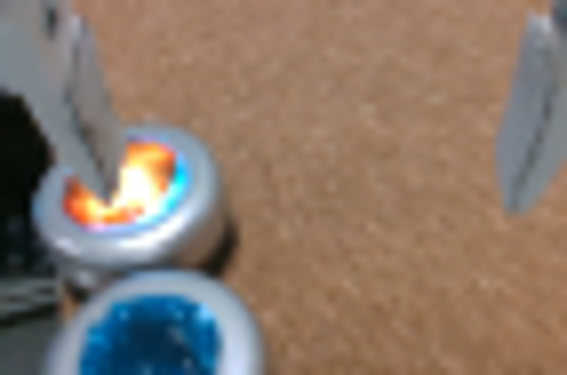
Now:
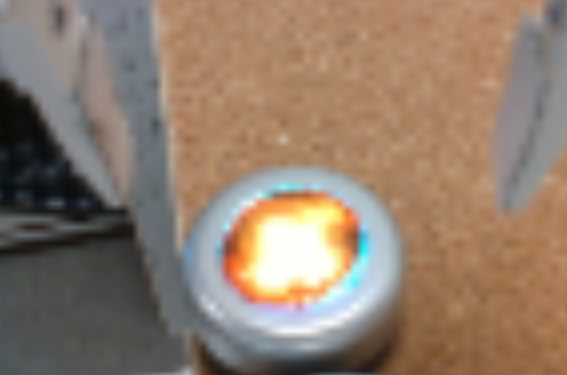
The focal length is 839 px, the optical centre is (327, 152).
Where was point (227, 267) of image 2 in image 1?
[64, 203]
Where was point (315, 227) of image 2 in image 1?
[139, 163]
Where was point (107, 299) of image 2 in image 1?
hidden
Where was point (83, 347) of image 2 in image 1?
out of view
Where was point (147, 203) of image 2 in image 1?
hidden
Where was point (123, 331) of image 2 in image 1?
out of view
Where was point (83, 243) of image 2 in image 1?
hidden
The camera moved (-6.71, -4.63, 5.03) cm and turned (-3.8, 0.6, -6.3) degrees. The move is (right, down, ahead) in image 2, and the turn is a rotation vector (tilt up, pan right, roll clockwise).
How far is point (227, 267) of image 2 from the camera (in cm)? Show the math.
Same point in image 1: (64, 203)
Lens distortion: small
With the camera's turn undone = (64, 203) rotated by (3.8, -0.6, 6.3) degrees = (54, 118)
Shift in x = 54 − 227 = -173 px
Pixels from centre = 54 − 327 = -273 px
Depth = (focal length × move right − pixels from centre × move ahead) ÷ shift = (839 × (-6.71) − (-273) × 5.03) ÷ (-173) = (-5629.69 − (-1373.19)) ÷ (-173) = -4256.5 ÷ (-173) = 24.6 cm
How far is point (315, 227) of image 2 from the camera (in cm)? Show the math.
Same point in image 1: (139, 163)
Lens distortion: small
With the camera's turn undone = (139, 163) rotated by (3.8, -0.6, 6.3) degrees = (132, 86)
Shift in x = 132 − 315 = -183 px
Pixels from centre = 132 − 327 = -195 px
Depth = (focal length × move right − pixels from centre × move ahead) ÷ shift = (839 × (-6.71) − (-195) × 5.03) ÷ (-183) = (-5629.69 − (-980.85)) ÷ (-183) = -4648.84 ÷ (-183) = 25.4 cm
